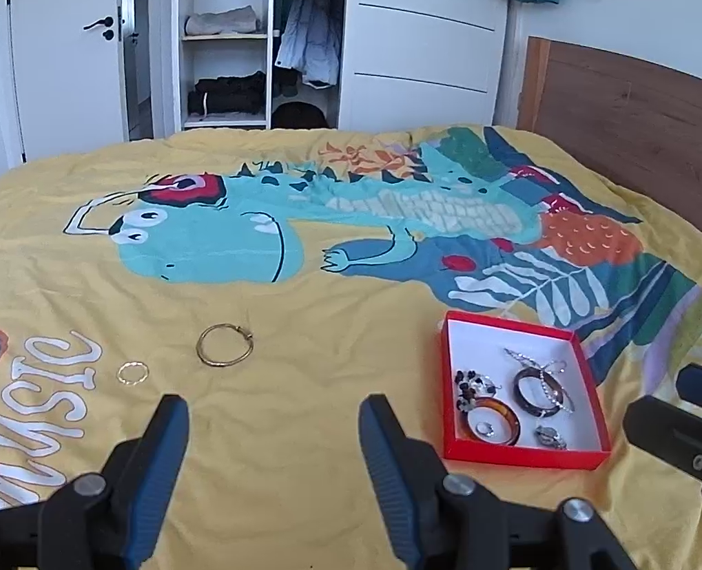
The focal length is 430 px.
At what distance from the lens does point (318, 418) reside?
430 millimetres

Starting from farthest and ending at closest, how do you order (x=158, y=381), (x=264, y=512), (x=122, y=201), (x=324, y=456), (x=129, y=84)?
1. (x=129, y=84)
2. (x=122, y=201)
3. (x=158, y=381)
4. (x=324, y=456)
5. (x=264, y=512)

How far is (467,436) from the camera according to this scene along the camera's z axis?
1.404 feet

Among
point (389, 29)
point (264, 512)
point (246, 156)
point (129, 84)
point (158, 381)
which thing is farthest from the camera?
point (129, 84)

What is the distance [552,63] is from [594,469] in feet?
4.85

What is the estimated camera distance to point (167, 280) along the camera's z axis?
586mm

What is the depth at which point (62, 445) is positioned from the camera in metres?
0.33

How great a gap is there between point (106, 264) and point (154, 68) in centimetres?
163.3

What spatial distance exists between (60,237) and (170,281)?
0.29 metres

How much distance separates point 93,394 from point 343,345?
0.31m

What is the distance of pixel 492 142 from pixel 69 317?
118.3 centimetres

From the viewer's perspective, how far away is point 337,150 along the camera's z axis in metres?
1.20

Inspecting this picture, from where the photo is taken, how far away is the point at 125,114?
1620 millimetres

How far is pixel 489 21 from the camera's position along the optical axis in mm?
1534

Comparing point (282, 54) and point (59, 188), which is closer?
point (59, 188)

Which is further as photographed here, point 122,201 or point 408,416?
point 122,201

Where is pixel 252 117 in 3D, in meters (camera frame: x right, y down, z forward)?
(-0.396, -0.713, 1.658)

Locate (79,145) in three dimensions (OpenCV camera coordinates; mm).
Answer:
(-1329, -723, 1723)

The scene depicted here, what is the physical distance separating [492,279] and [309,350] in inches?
13.31

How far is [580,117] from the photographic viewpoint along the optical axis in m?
1.25

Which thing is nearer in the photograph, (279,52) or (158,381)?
(158,381)

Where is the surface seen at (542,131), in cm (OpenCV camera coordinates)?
(77.0, -59.1, 146.5)

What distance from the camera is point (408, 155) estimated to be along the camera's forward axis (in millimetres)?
1175
